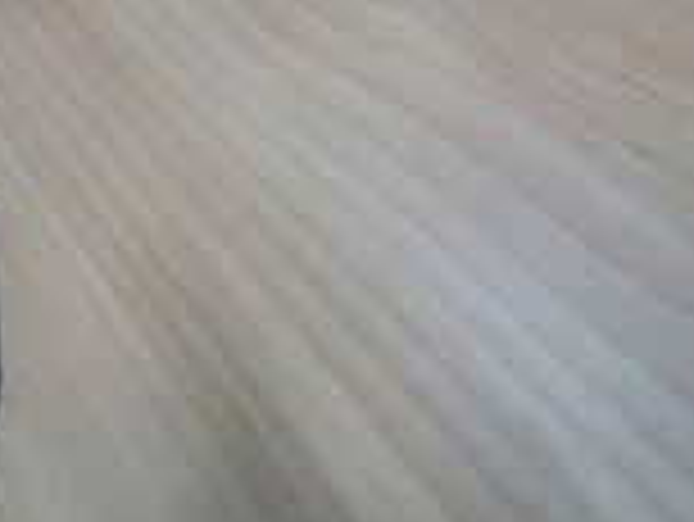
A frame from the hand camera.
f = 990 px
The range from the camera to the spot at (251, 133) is 17.8 cm.
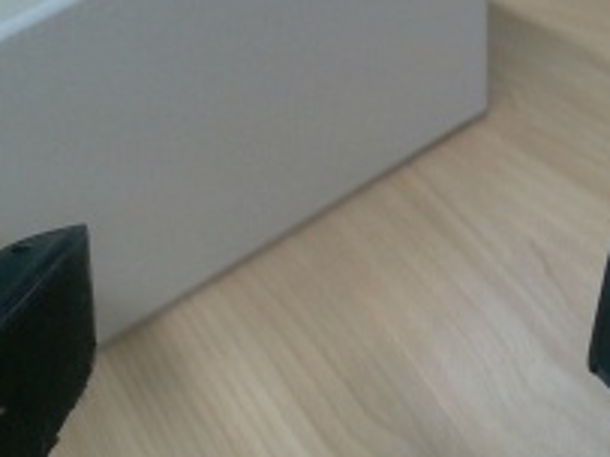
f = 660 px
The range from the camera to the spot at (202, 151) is 25.0 cm.
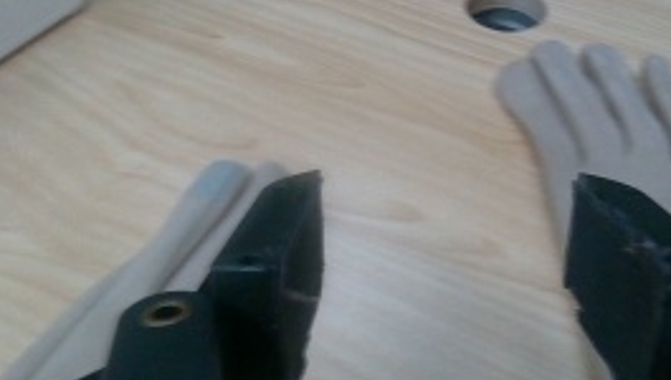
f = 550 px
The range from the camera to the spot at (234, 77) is 31.2 cm.
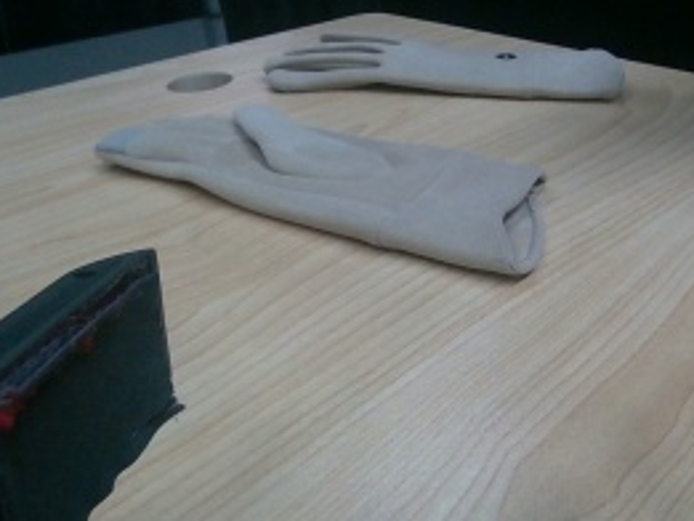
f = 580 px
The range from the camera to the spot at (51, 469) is 6.7 cm.
